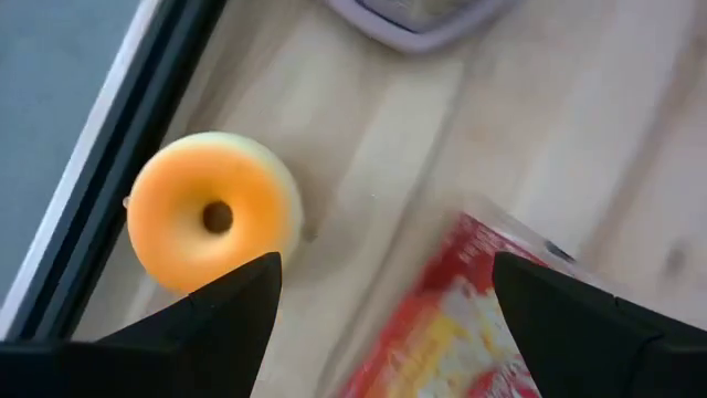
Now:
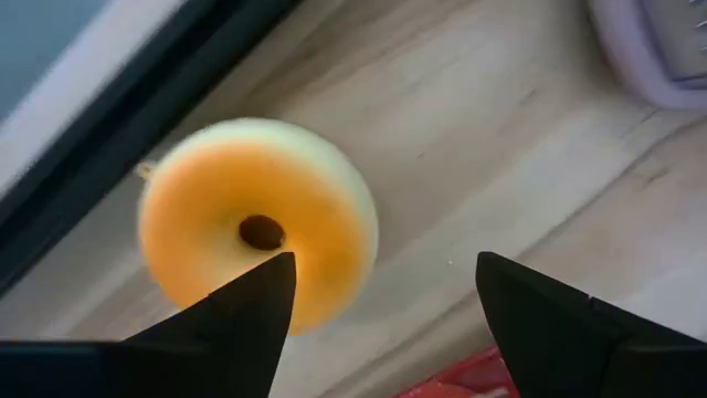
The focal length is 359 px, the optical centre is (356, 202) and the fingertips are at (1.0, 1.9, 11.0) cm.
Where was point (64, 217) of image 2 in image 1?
[85, 256]
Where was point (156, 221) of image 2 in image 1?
[140, 227]
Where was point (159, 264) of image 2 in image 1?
[149, 262]
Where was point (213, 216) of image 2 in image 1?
[180, 211]
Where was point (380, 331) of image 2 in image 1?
[346, 283]
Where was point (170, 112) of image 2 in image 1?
[137, 154]
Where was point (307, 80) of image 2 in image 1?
[221, 103]
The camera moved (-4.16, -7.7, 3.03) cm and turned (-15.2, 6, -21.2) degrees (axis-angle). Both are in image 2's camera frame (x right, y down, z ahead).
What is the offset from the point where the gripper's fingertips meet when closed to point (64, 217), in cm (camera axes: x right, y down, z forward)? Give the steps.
Same point in image 1: (85, 256)
Lens distortion: small
With the camera's turn undone = (85, 256) rotated by (15.2, -6, 21.2) degrees = (27, 40)
Parallax in y = 40 - 217 = -177 px
Pixels from centre = 40 - 202 = -162 px
Depth = (focal length * move down - pixels from centre * move ahead) / parallax = (359 * (-7.7) - (-162) * 3.03) / (-177) = (-2764.3 - (-490.86)) / (-177) = -2273.44 / (-177) = 12.8 cm
Right of the camera: about -10.6 cm
Down from the camera: about 0.5 cm
Offset = (right, down, depth) - fingertips = (-10.6, 0.5, 12.8) - (1.0, 1.9, 11.0) = (-11.6, -1.4, 1.8) cm
Is that point where the fingertips would close? no
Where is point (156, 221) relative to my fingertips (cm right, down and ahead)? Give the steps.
Same point in image 1: (140, 227)
Lens distortion: small
With the camera's turn undone = (140, 227) rotated by (15.2, -6, 21.2) degrees = (98, 33)
Parallax in y = 33 - 221 = -188 px
Pixels from centre = 33 - 202 = -169 px
Depth = (focal length * move down - pixels from centre * move ahead) / parallax = (359 * (-7.7) - (-169) * 3.03) / (-188) = (-2764.3 - (-512.07)) / (-188) = -2252.23 / (-188) = 12.0 cm
Right of the camera = (x - centre x) * depth / focal length = (156 - 356) * 12.0 / 359 = -6.7 cm
Down from the camera = (y - centre y) * depth / focal length = (221 - 202) * 12.0 / 359 = 0.6 cm
Offset = (right, down, depth) - fingertips = (-6.7, 0.6, 12.0) - (1.0, 1.9, 11.0) = (-7.7, -1.3, 1.0) cm
Is that point where the fingertips would close? no
